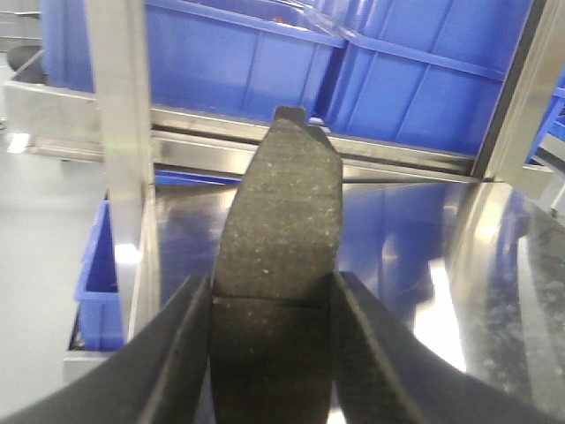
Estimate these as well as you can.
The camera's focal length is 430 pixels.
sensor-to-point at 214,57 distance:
28 inches.
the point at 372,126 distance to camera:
31 inches.
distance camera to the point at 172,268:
19 inches.
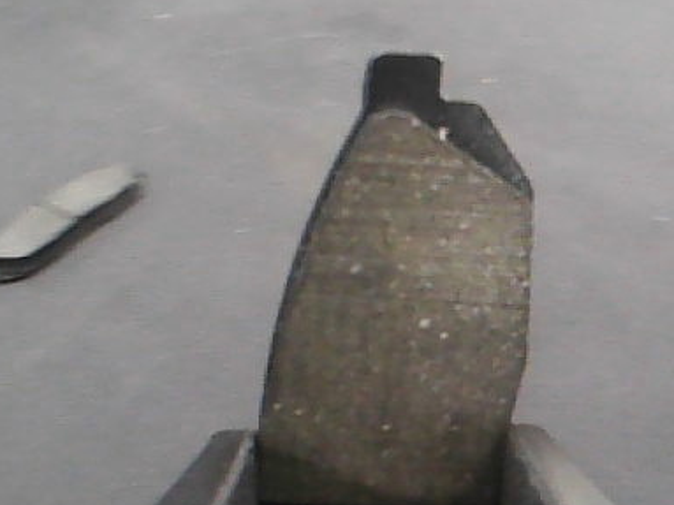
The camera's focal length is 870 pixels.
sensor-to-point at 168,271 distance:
19 inches.
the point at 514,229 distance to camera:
5 inches.
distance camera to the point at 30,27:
29 inches.
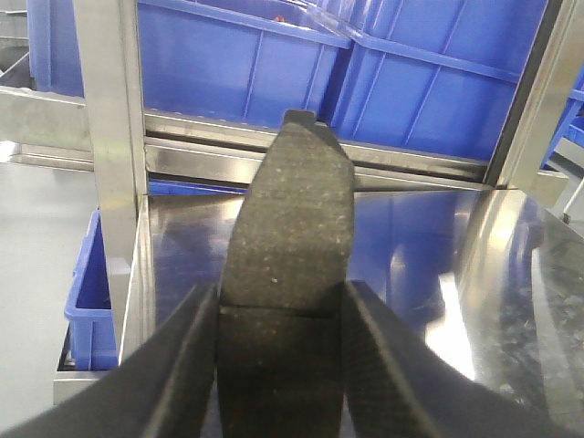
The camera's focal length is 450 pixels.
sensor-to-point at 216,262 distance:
20 inches.
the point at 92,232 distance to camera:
37 inches.
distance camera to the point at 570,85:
27 inches.
